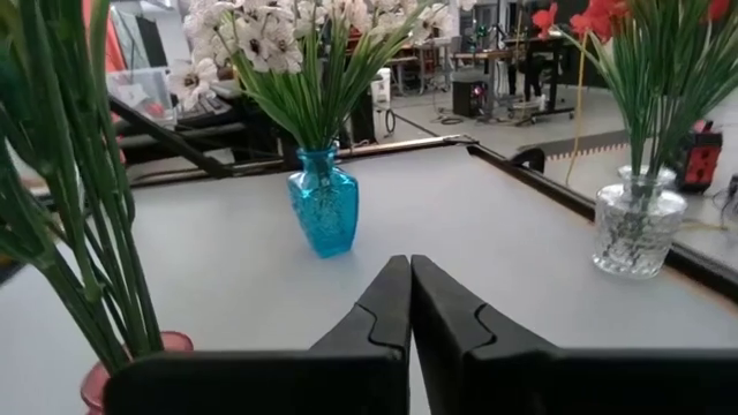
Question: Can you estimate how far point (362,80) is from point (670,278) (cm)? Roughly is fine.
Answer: It's about 36cm.

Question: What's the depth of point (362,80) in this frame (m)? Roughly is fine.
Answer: Its depth is about 0.37m.

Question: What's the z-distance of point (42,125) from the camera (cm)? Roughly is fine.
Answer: 12cm, roughly.

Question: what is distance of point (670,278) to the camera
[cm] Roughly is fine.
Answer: That's 35cm.

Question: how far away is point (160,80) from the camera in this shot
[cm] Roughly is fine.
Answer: Point (160,80) sits about 126cm away.

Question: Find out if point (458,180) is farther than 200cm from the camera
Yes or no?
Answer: no

